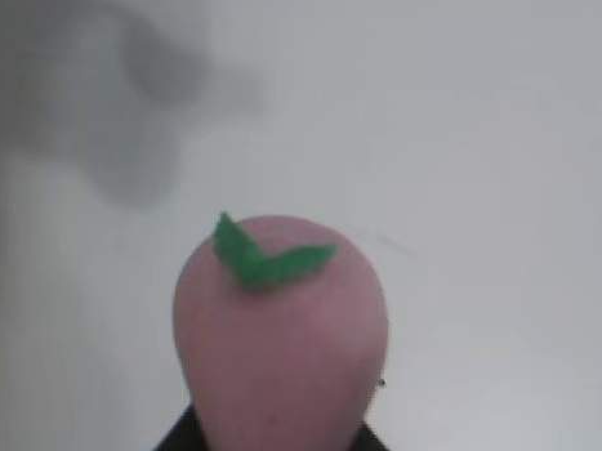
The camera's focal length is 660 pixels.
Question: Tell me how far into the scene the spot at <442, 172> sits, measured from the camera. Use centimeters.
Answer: 32.5 cm

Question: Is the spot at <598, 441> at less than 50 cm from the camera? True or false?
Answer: true

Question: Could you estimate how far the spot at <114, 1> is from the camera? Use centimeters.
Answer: 32.6 cm

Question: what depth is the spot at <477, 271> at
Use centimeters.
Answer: 32.2 cm

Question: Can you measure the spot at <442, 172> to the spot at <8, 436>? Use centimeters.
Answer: 24.4 cm

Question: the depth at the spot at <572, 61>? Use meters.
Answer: 0.331 m

